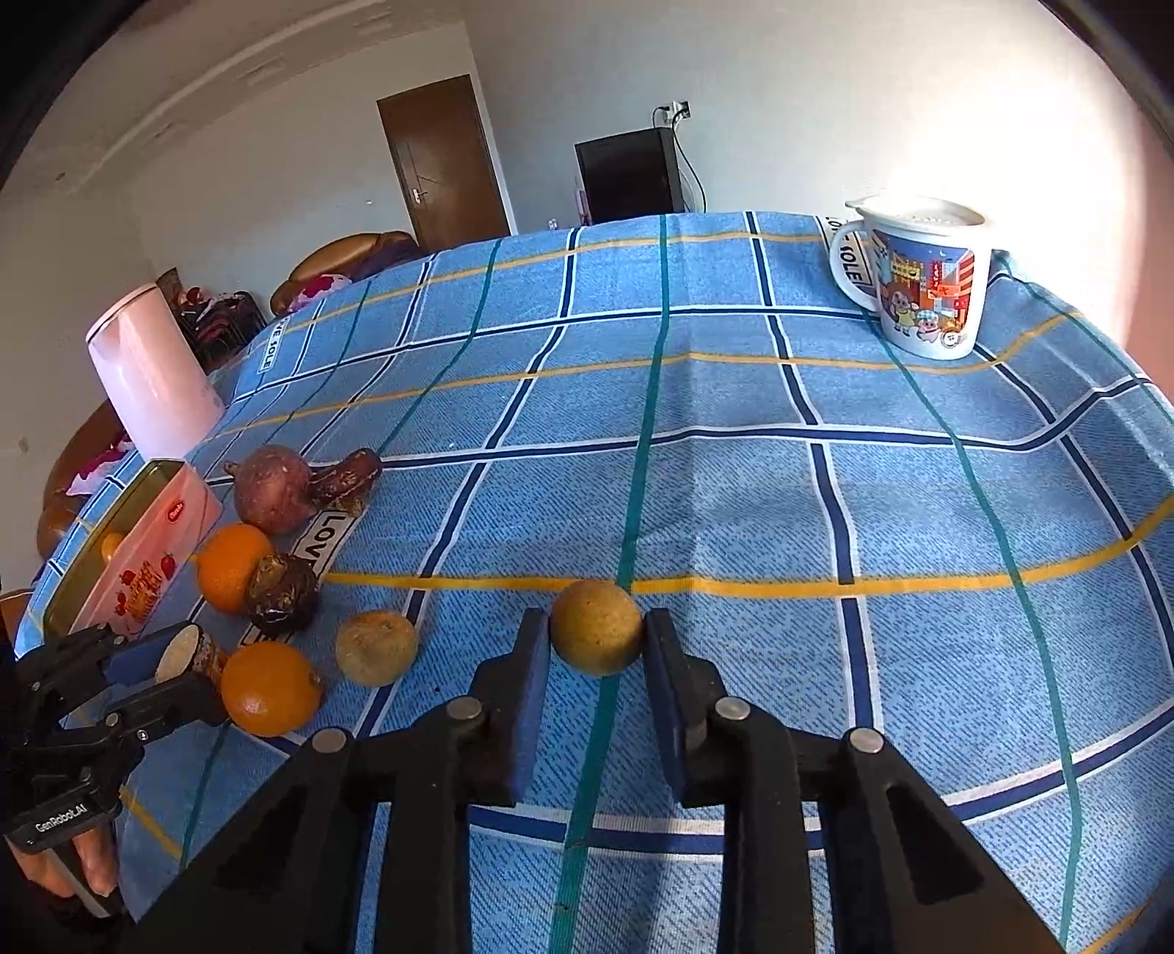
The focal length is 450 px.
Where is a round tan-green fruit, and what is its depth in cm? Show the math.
Pixel: (596, 630)
Opposite edges: (596, 580), (596, 675)
Size in the image = 675 − 580 = 95 px
Physical size ≈ 2.5 cm
Depth = focal length × physical size ÷ size in the image = 450 × 2.5 ÷ 95 = 11.8 cm
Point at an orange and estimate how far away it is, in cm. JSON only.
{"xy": [271, 690], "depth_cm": 11.2}
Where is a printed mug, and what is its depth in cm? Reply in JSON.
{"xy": [931, 246], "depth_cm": 16.7}
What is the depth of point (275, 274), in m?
2.97
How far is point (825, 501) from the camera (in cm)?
15.6
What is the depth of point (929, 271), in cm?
18.0
